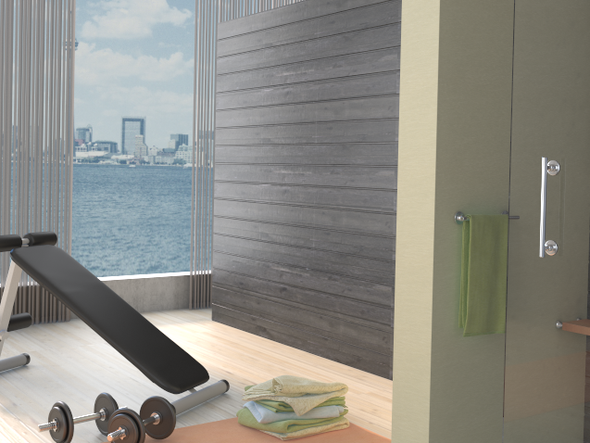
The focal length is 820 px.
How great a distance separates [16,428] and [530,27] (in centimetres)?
262

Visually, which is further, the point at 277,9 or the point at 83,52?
the point at 83,52

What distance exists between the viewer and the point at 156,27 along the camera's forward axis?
113 ft

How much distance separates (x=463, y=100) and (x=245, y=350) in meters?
2.66

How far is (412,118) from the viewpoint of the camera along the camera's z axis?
2.90 m

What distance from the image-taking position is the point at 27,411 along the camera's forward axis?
3791 millimetres

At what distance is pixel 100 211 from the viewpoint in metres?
34.8

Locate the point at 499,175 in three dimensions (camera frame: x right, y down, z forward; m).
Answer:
(0.76, -0.17, 2.99)

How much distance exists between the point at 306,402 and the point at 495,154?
1292 mm

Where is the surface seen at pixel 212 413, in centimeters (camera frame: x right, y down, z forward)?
(-37, 86, 378)

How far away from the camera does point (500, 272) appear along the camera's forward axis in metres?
2.93

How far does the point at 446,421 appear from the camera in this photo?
2.91 m

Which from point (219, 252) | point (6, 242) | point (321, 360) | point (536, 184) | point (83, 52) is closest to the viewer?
point (536, 184)

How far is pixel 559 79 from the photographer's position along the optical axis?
2.39m

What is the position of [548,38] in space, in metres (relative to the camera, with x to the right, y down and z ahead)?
(0.77, -0.55, 2.42)

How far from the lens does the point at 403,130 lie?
116 inches

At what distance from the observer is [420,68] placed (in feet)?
9.38

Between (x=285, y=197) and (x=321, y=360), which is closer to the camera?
(x=321, y=360)

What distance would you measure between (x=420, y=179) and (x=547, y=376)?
2.65 feet

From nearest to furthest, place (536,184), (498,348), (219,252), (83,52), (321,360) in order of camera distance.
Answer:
(536,184), (498,348), (321,360), (219,252), (83,52)

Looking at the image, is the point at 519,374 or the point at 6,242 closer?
the point at 519,374

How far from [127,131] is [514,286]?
3322 cm

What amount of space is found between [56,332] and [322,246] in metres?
1.95
